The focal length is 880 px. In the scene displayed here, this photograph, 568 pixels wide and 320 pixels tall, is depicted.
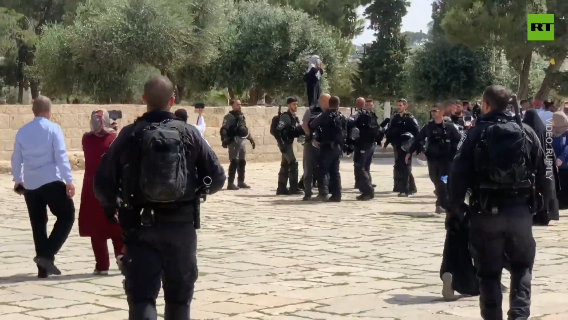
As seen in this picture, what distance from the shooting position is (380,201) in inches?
601

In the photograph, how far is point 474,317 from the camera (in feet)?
20.7

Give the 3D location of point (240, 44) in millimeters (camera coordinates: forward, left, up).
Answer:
(36750, 1807, 4809)

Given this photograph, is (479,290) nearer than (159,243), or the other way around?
(159,243)

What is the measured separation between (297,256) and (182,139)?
4.71 metres

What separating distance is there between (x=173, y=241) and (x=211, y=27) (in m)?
30.2

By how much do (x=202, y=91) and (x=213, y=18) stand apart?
468 cm

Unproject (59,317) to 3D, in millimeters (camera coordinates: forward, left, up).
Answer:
(6445, 1643, -1149)

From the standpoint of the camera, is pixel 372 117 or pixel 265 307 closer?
pixel 265 307

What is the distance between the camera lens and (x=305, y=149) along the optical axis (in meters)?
15.2

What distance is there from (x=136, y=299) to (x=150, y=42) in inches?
1087

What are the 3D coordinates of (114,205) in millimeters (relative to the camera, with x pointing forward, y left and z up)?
(4859, 937, -249)

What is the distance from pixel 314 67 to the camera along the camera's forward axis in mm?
17891

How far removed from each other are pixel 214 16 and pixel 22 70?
20.6 meters

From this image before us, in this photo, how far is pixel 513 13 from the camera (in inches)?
1271

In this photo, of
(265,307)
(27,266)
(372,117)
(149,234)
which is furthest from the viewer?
(372,117)

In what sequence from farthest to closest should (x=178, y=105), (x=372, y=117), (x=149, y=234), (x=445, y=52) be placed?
(x=445, y=52) → (x=178, y=105) → (x=372, y=117) → (x=149, y=234)

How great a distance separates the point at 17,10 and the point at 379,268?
164ft

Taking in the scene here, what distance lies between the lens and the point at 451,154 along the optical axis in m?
12.1

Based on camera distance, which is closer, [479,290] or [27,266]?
[479,290]

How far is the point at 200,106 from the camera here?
17.3 meters

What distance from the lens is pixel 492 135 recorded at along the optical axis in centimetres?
546

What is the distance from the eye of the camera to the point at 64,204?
26.9 feet
